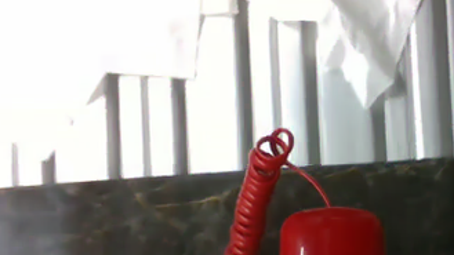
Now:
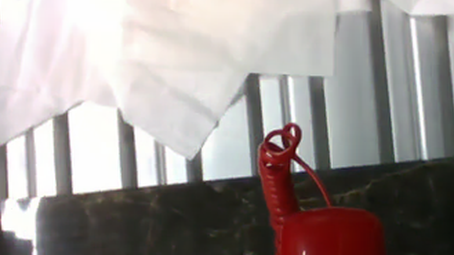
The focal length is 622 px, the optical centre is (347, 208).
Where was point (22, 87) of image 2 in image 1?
out of view
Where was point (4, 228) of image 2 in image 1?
out of view
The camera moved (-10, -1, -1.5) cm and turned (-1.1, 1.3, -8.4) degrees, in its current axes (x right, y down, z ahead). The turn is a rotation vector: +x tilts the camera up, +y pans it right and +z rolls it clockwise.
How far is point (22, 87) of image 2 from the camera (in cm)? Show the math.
In image 1: out of view, so can't triangulate
Depth: about 38.4 cm
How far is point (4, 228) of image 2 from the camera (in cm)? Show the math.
In image 1: out of view, so can't triangulate
Depth: about 37.7 cm
